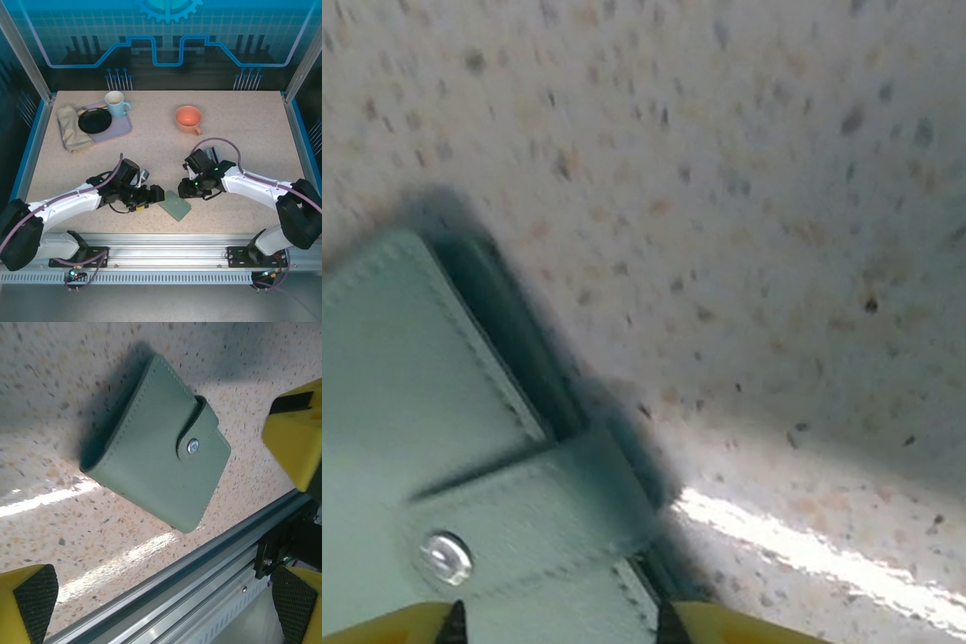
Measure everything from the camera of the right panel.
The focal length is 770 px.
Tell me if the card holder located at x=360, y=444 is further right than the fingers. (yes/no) No
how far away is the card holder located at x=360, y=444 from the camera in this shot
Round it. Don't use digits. Fourteen centimetres
